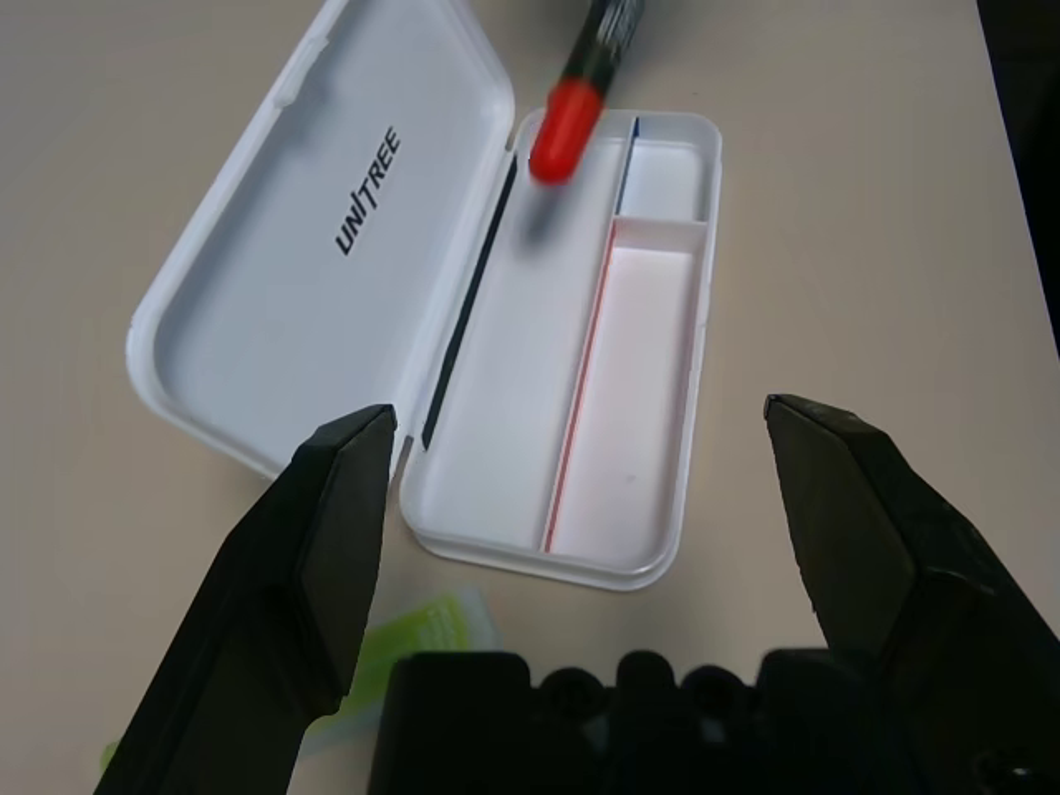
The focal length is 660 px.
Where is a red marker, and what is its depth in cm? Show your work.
Position in the image: (575, 103)
Edge pixels: (562, 77), (605, 97)
Apparent size = √((605 − 562)² + (97 − 77)²) = 47 px
Actual size ≈ 1.7 cm
Depth = focal length × actual size / apparent size = 660 × 1.7 / 47 = 23.9 cm
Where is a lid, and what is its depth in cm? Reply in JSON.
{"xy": [295, 310], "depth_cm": 17.6}
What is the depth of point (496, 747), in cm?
5.8
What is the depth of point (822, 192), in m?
0.265
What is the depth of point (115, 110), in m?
0.334
